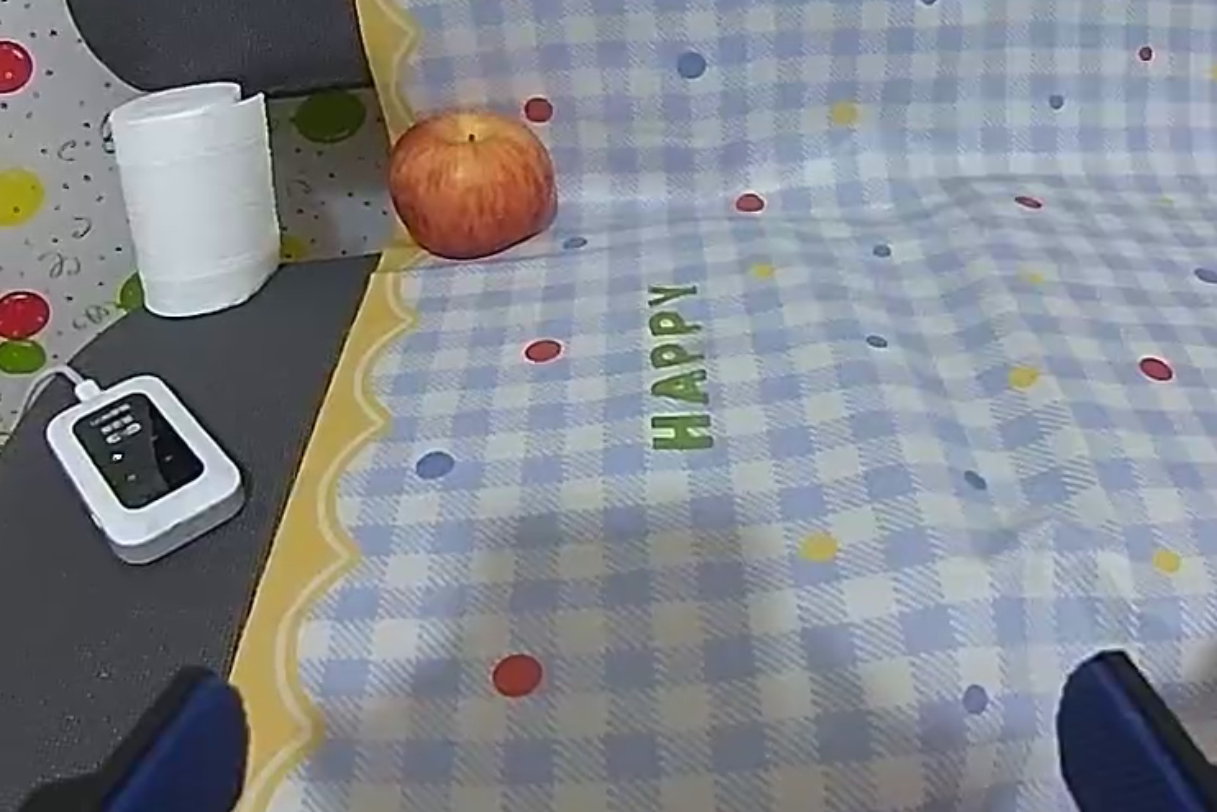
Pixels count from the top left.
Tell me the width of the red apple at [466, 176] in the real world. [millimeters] 79 mm.
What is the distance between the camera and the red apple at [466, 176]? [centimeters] 46.8 cm.
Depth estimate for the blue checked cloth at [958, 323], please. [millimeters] 421 mm.
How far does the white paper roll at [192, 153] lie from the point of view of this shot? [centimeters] 43.2 cm.
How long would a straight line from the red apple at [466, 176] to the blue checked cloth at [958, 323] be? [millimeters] 237 mm.
